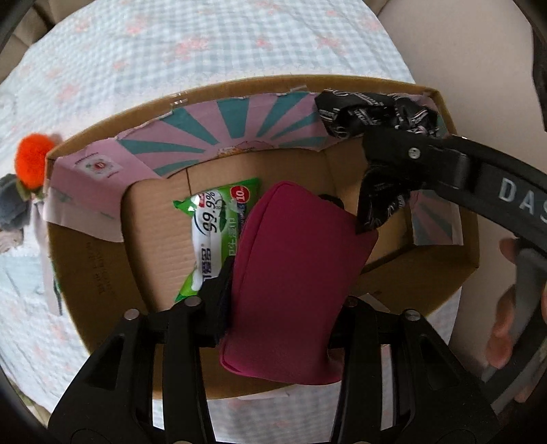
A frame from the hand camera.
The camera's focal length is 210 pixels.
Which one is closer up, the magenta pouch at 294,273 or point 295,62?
The magenta pouch at 294,273, it seems.
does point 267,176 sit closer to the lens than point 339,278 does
no
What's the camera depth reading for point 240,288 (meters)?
Close to 0.08 meters.
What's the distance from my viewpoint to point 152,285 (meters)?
The camera is 0.16 meters from point 152,285.
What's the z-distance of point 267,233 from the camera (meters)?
About 0.08 meters.
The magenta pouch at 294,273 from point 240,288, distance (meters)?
I'd say 0.02 meters.
